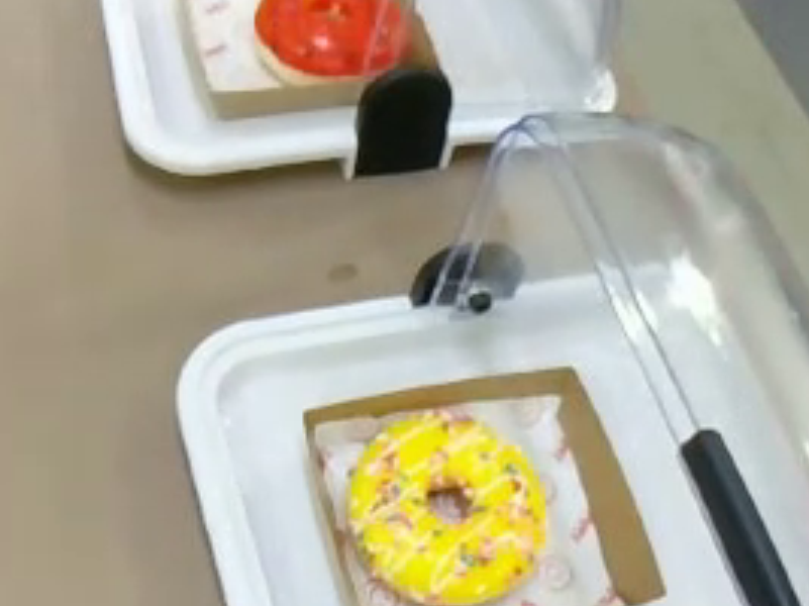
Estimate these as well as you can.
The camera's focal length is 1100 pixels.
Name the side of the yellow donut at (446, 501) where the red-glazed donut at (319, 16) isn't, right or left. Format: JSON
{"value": "right"}
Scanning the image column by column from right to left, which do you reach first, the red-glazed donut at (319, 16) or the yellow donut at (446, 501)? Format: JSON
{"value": "the yellow donut"}
